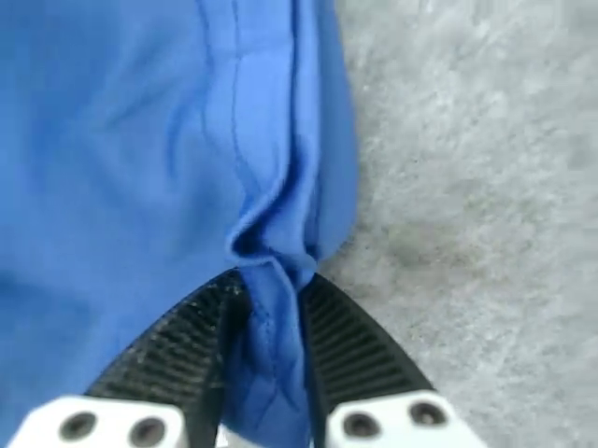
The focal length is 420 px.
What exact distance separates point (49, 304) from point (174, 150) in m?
0.07

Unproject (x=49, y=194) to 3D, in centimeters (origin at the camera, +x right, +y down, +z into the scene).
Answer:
(-7.3, -0.7, 12.8)

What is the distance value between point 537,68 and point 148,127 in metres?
0.10

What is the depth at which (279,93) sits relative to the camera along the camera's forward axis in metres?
0.10

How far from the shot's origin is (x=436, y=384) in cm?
15.4

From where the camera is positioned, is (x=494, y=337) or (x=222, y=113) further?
(x=494, y=337)

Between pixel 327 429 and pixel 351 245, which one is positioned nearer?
pixel 327 429

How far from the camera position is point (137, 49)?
108 mm

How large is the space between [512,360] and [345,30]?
122 millimetres

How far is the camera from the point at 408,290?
0.14 metres

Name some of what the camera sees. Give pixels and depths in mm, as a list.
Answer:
- blue shirt (141,140): 119 mm

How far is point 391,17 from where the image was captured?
0.337 feet

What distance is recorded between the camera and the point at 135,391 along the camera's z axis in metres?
0.08

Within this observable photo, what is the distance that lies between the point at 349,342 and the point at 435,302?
5.2cm

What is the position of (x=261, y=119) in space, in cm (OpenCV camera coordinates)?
(-0.8, -2.5, 10.5)

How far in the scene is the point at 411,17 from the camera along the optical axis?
0.10 metres

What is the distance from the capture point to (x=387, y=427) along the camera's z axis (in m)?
0.07

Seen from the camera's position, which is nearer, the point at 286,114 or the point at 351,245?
the point at 286,114
